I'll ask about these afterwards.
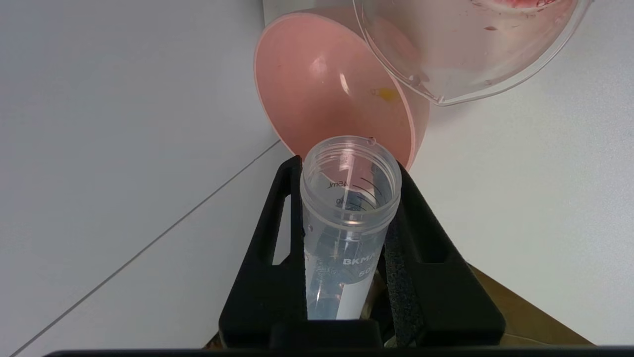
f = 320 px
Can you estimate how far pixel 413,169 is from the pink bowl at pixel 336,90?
About 116mm.
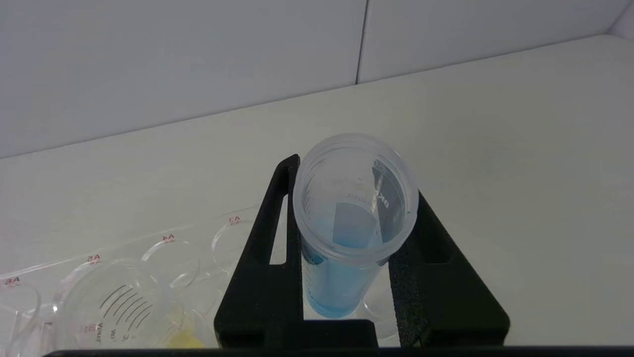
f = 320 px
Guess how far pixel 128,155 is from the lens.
Somewhere near 304mm.
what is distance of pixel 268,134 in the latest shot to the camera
Roughly 322mm.
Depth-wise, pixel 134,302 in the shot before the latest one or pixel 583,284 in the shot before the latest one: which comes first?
The nearer one is pixel 583,284 in the shot before the latest one.
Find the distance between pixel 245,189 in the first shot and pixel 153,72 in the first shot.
235mm
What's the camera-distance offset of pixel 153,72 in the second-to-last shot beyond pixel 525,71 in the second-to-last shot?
It's 153mm farther away.
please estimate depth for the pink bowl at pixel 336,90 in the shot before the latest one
Depth: 304mm.
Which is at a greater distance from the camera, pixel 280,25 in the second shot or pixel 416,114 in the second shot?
Pixel 416,114 in the second shot, it's more distant.
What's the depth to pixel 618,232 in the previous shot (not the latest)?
The depth is 233mm.
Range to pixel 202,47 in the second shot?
The depth is 283mm.
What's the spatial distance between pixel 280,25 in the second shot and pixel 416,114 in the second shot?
approx 167mm
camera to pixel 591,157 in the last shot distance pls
The depth is 311mm.
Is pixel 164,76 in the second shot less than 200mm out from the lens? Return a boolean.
false
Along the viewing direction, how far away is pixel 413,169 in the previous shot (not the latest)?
About 335mm from the camera.
